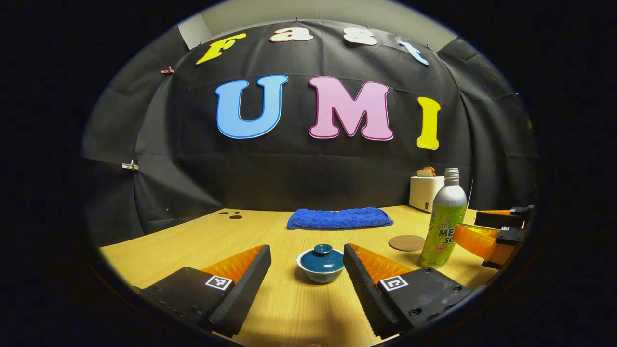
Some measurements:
Query: What's the distance from my viewpoint to the folded blue towel at column 339, row 218?
Result: 496 millimetres
Query: Tell me: the table at column 193, row 241 or the teal lidded teacup at column 320, row 264, which is nearer the camera?
Result: the teal lidded teacup
Query: How far back from the lens is the round brown coaster at column 407, row 242?
Result: 286 millimetres
Query: Work out whether point column 402, row 194 or point column 399, row 116 is the more distant one.
Result: point column 402, row 194
Query: Estimate the true distance between the round brown coaster at column 407, row 242 and the folded blue towel at column 339, row 218.
Result: 251 millimetres
